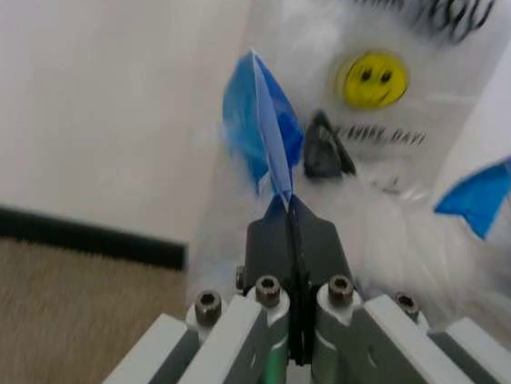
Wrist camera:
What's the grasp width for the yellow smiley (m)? around 0.097 m
